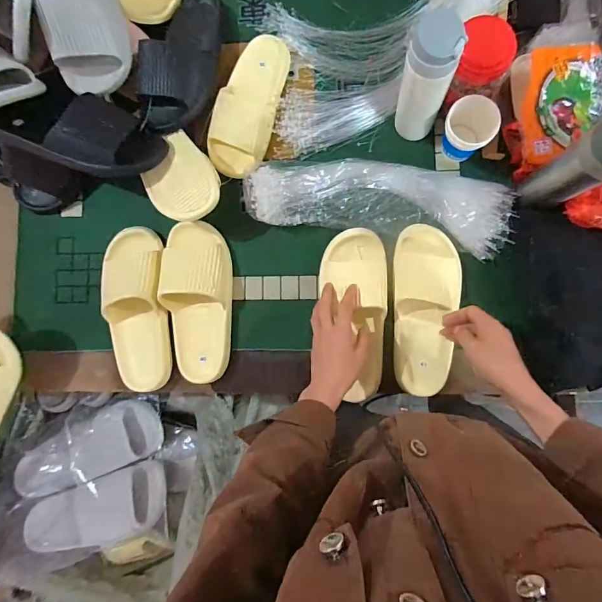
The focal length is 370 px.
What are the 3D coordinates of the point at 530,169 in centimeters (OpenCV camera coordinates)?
(36.2, -20.8, 53.8)

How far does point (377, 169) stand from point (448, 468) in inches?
17.35

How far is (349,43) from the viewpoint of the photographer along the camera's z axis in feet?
1.951

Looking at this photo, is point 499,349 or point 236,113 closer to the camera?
point 499,349

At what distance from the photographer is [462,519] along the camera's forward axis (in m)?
0.288

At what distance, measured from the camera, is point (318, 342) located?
530 mm

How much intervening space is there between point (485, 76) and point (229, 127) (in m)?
0.407

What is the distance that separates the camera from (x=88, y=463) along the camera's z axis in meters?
0.738

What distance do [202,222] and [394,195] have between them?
327 mm

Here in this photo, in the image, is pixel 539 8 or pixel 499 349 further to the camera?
pixel 539 8

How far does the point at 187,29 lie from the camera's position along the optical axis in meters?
0.605

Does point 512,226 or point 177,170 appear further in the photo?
point 177,170

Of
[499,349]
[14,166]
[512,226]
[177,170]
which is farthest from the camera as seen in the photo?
[14,166]

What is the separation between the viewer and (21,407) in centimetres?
87.3

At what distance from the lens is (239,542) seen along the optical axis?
319 mm

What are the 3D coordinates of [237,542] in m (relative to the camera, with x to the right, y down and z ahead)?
(-0.046, 0.185, 0.318)

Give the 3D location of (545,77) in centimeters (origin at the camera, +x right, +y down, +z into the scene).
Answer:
(34.1, -31.2, 45.9)

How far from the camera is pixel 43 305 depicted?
721mm

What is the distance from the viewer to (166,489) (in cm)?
74.5

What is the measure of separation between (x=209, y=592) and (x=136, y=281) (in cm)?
47.2

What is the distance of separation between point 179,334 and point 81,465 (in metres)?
0.314

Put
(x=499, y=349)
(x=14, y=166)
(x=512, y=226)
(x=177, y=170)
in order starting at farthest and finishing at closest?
1. (x=14, y=166)
2. (x=177, y=170)
3. (x=512, y=226)
4. (x=499, y=349)

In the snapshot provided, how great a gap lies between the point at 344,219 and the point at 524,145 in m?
0.298
